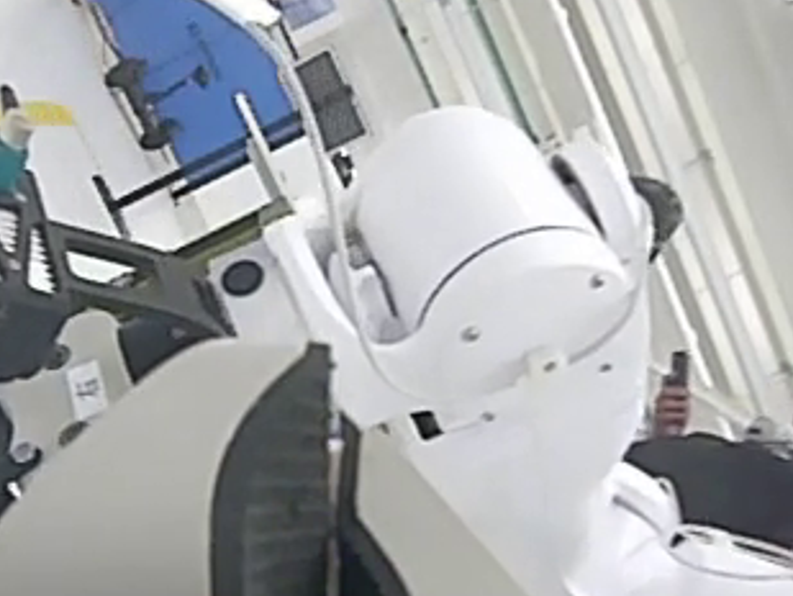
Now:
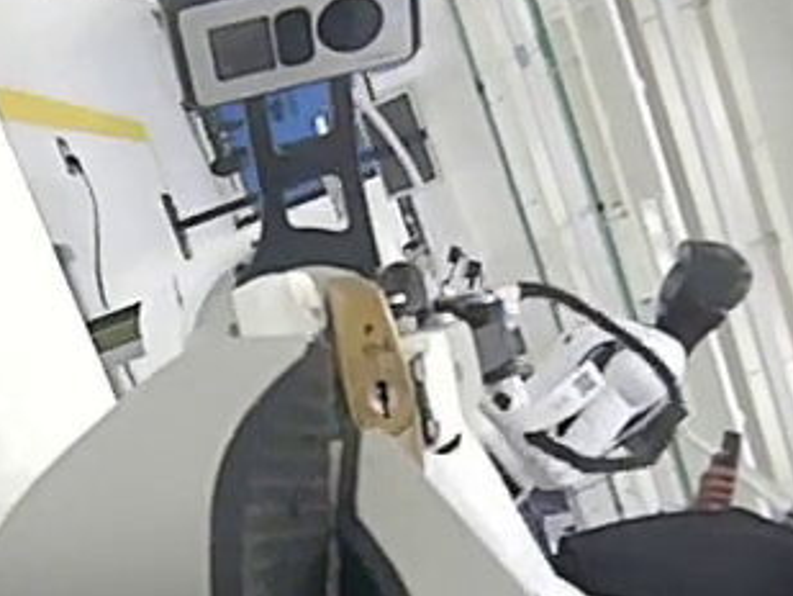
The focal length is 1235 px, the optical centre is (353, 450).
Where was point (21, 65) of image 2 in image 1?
out of view
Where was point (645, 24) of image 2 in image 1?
out of view
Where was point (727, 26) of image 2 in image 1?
out of view
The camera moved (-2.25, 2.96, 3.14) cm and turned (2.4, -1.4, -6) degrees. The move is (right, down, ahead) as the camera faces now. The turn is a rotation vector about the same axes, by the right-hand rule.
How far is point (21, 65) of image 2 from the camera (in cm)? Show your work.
Same point in image 1: out of view, so can't triangulate
Depth by eye ~ 330.9 cm
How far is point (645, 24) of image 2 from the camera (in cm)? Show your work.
Same point in image 1: out of view, so can't triangulate
Depth by eye ~ 556.0 cm
